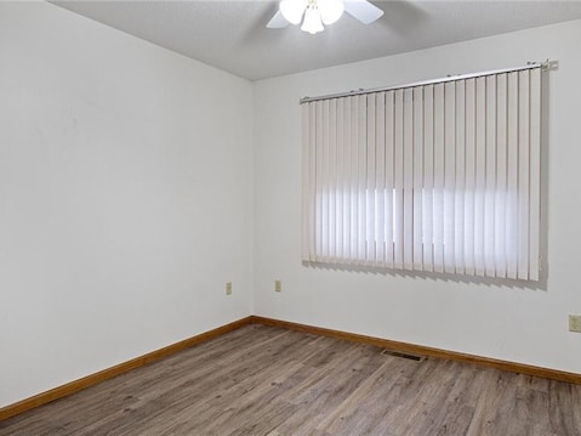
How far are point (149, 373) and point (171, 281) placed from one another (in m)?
0.72

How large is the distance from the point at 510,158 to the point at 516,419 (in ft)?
5.34

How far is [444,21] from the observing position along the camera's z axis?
2663mm

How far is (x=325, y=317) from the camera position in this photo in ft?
12.4

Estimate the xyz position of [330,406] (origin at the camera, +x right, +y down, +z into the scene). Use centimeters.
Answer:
(24, 112, 246)

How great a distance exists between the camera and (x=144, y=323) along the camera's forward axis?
3.18 metres

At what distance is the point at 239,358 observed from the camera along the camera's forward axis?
127 inches

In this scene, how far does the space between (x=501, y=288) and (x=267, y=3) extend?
2458mm

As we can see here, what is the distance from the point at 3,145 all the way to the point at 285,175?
223 cm

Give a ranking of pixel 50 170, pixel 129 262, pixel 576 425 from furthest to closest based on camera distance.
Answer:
pixel 129 262
pixel 50 170
pixel 576 425

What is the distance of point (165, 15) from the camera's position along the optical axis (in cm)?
267

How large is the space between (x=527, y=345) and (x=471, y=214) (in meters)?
0.99

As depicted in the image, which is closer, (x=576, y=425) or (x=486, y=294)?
(x=576, y=425)

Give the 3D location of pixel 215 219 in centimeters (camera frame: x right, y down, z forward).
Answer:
(-68, 1, 380)

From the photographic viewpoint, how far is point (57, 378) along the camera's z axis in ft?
8.65

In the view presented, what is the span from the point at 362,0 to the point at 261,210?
7.82 ft

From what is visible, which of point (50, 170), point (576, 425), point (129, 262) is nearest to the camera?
point (576, 425)

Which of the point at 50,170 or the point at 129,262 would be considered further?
the point at 129,262

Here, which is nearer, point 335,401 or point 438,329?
point 335,401

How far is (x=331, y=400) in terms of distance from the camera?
2.53m

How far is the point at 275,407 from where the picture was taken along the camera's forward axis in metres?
2.46

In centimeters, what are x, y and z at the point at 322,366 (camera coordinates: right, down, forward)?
(24, 109, 305)

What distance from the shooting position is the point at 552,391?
2553mm
